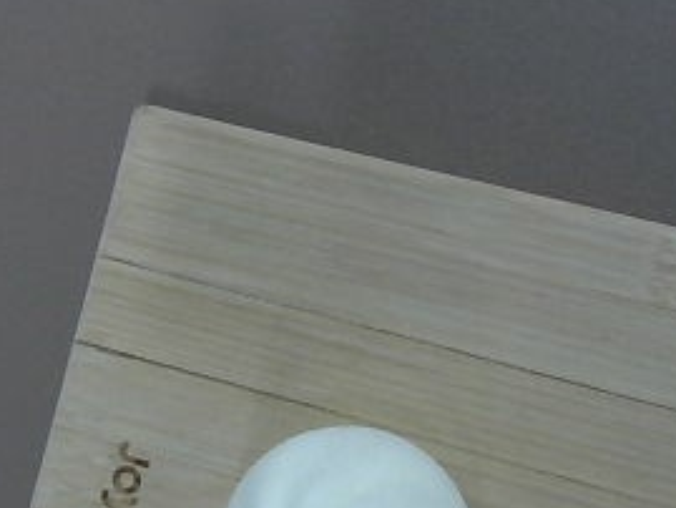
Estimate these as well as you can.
Given the spot at pixel (626, 232) and the spot at pixel (54, 74), return the one farther from the camera. Answer in JSON. -> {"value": "spot at pixel (54, 74)"}
